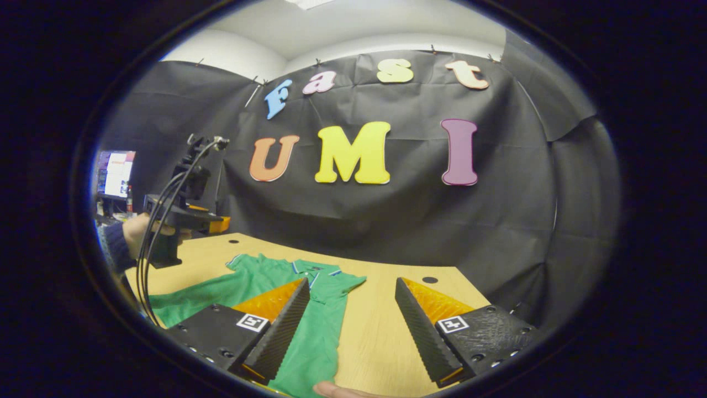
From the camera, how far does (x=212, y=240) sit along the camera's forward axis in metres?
0.66

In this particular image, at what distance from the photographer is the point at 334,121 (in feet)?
2.61

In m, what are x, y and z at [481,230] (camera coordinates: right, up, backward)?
(0.501, -0.120, -0.568)

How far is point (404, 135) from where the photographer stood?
26.71 inches

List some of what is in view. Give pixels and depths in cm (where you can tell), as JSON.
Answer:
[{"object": "dark sleeve", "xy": [113, 246]}, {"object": "shirt", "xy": [265, 276], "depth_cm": 43.6}, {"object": "table", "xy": [375, 331], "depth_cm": 26.7}]

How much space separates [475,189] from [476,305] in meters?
0.48

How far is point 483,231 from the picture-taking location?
1.852ft

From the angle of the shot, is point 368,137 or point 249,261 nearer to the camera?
point 249,261

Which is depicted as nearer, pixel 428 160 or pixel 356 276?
pixel 356 276

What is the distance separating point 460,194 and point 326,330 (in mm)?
665

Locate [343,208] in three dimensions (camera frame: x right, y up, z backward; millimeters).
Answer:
(-54, -22, -761)

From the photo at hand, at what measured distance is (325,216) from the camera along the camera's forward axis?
0.78m

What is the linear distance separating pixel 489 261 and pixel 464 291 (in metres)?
0.25

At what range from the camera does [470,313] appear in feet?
0.21

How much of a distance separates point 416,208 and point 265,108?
3.992ft

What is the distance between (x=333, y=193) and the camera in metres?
0.78

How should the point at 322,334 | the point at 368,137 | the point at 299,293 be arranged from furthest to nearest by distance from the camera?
the point at 368,137, the point at 322,334, the point at 299,293

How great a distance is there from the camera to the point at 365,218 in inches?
29.04
